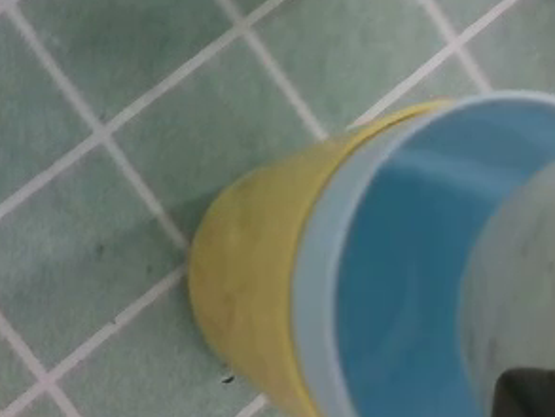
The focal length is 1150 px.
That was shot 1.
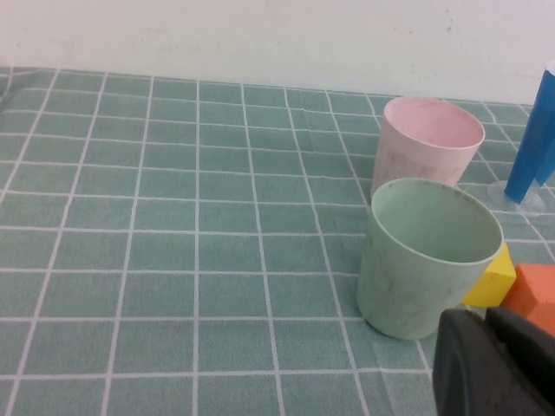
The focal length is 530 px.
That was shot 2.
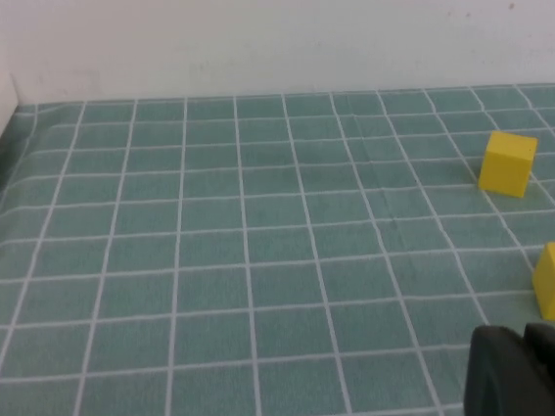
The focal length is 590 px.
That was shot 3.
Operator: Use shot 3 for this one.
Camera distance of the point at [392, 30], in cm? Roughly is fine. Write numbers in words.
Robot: sixty-two centimetres
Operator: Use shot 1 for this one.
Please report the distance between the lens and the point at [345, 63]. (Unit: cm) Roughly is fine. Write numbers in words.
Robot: thirty-three centimetres
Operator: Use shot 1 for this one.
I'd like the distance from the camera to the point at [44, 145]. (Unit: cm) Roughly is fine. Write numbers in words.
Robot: twenty-nine centimetres
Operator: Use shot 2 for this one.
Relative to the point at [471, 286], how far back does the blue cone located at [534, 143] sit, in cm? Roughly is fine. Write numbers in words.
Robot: thirteen centimetres
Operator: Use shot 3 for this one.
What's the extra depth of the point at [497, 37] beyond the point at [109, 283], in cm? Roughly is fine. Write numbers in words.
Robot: twenty-two centimetres
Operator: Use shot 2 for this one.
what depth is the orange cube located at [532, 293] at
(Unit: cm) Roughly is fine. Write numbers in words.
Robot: thirty-six centimetres
